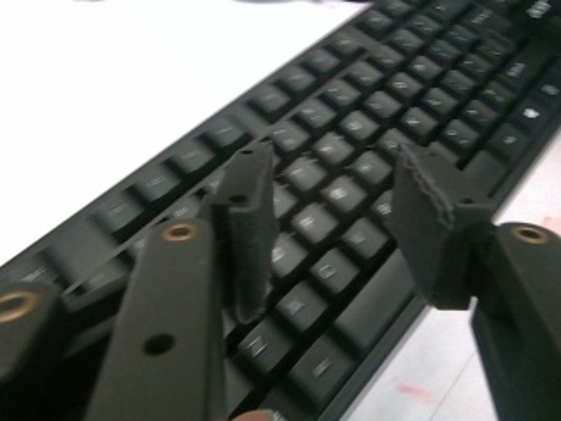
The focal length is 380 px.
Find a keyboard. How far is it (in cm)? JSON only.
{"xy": [460, 76], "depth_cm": 20.1}
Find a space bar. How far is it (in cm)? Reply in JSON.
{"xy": [363, 320], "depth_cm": 14.1}
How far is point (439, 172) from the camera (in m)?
0.093
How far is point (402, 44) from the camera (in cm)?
20.7
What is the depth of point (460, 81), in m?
0.199
